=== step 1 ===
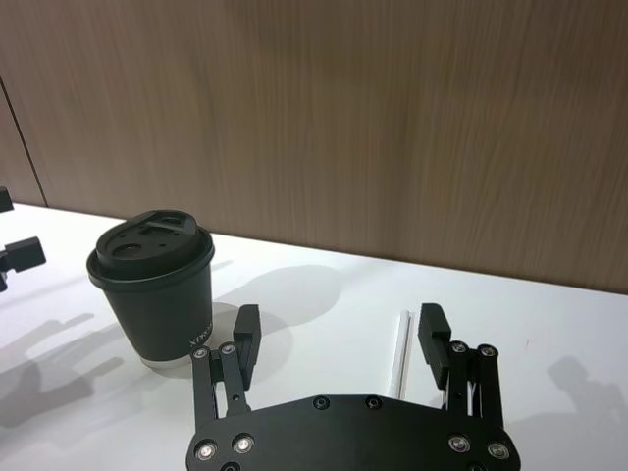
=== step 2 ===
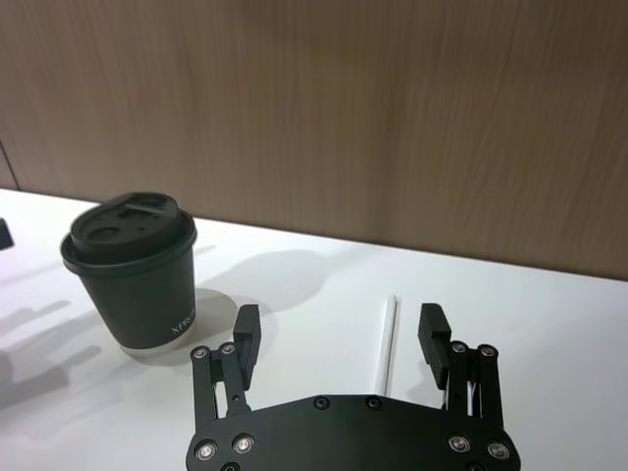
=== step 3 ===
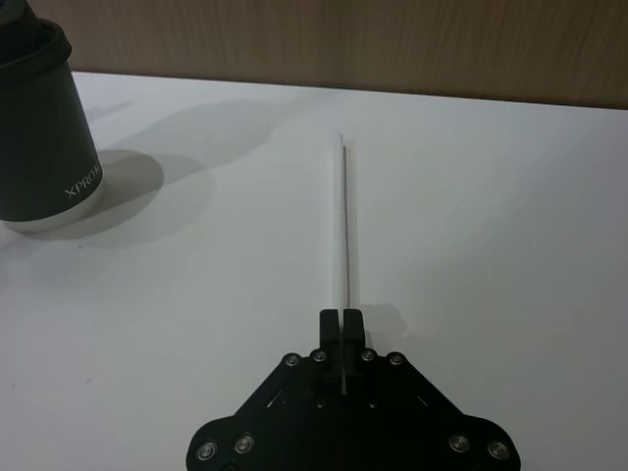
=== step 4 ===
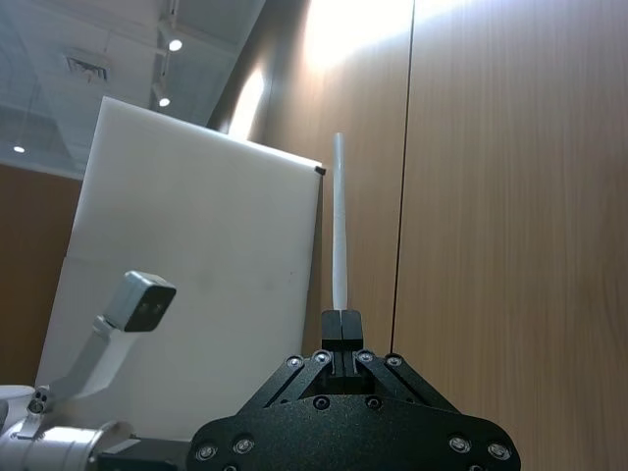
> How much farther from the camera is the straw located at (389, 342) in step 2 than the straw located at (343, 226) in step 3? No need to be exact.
82 millimetres.
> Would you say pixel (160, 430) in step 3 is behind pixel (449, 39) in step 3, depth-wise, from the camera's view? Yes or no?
No.
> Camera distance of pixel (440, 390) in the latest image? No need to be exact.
529 millimetres.
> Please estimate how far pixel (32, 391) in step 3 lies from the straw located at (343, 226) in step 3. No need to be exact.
171 millimetres.
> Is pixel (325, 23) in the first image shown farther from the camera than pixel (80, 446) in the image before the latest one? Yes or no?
Yes.
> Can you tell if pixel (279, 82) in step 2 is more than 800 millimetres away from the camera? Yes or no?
No.
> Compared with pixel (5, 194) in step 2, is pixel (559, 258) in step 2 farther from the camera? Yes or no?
No.
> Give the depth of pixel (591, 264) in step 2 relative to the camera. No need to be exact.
388 millimetres.
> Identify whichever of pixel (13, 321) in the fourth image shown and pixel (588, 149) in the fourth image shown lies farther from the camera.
Pixel (13, 321) in the fourth image shown.
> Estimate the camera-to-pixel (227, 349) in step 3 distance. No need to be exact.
179 millimetres.
